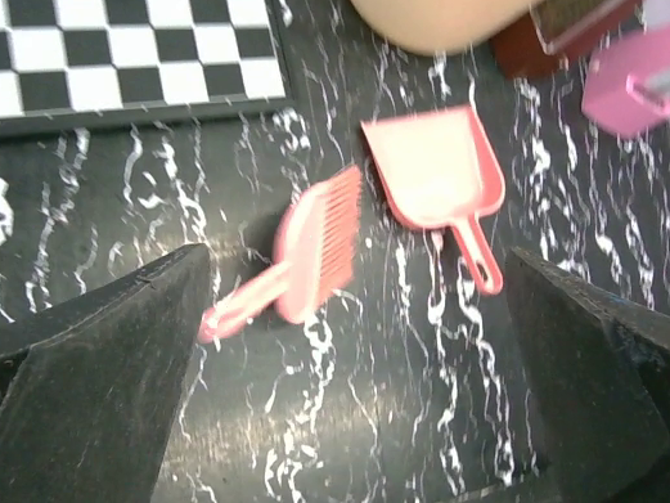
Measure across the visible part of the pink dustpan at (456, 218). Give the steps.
Real size ~ 20.2 cm
Endpoints: (419, 114), (482, 291)
Apparent size = sqrt((482 - 419)**2 + (291 - 114)**2) = 188 px
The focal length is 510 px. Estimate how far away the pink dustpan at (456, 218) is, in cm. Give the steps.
Distance from the camera = focal length * real size / apparent size = 510 * 20.2 / 188 = 54.8 cm
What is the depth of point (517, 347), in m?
0.547
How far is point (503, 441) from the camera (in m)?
0.517
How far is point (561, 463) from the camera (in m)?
0.109
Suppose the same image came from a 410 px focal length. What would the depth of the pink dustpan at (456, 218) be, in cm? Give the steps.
Distance from the camera = focal length * real size / apparent size = 410 * 20.2 / 188 = 44.1 cm
